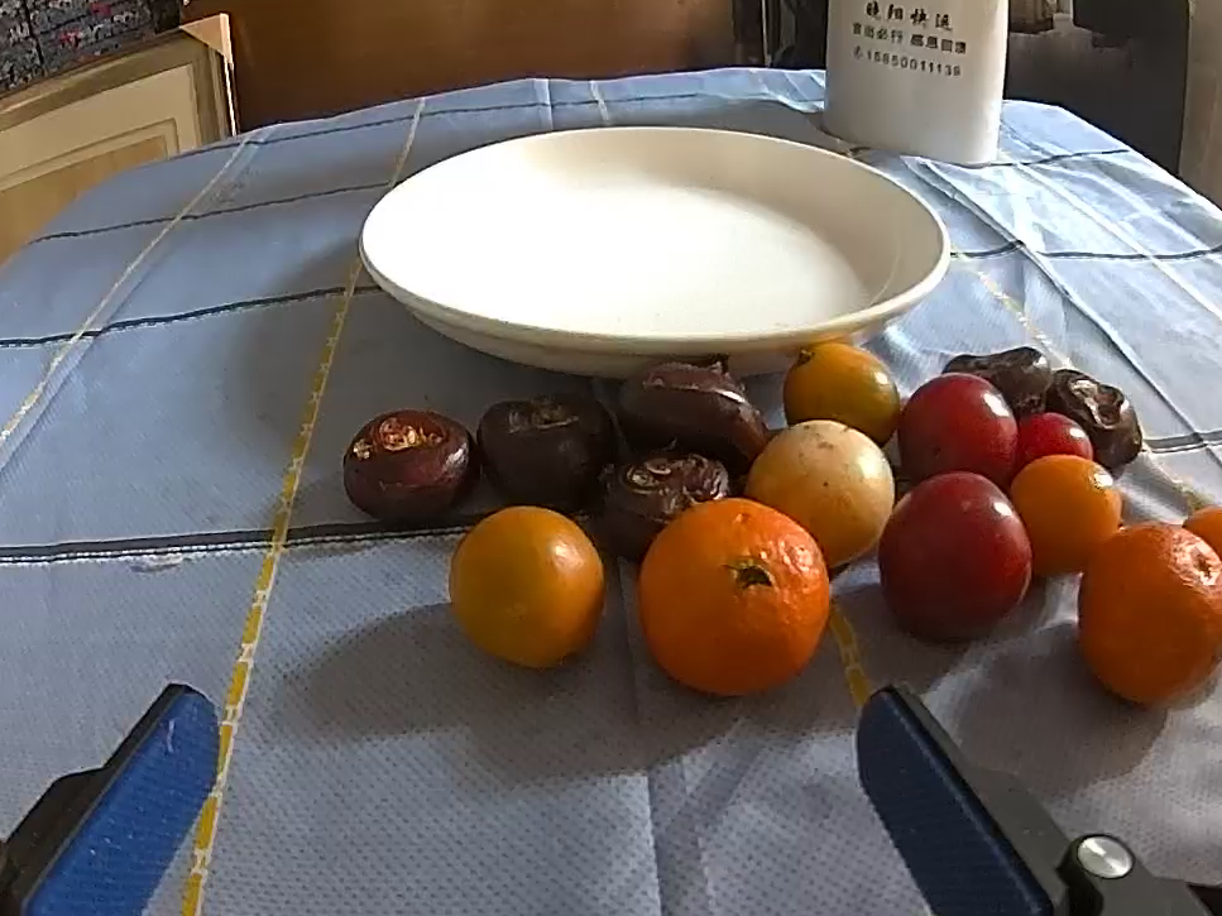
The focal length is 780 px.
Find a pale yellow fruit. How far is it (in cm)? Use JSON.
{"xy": [823, 490], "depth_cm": 18.9}
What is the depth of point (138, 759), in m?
0.084
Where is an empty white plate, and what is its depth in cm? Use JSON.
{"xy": [420, 252], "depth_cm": 33.6}
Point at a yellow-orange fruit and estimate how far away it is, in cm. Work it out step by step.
Location: (527, 586)
Edge pixels: (506, 664), (545, 508)
Size in pixels = sqrt((545 - 506)^2 + (664 - 508)^2) = 161 px
Real size ≈ 3.7 cm
Depth = focal length * real size / size in pixels = 780 * 3.7 / 161 = 17.9 cm
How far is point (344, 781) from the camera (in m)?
0.165
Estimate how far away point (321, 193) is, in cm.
48.7
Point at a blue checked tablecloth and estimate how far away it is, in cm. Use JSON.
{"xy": [41, 530], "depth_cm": 24.3}
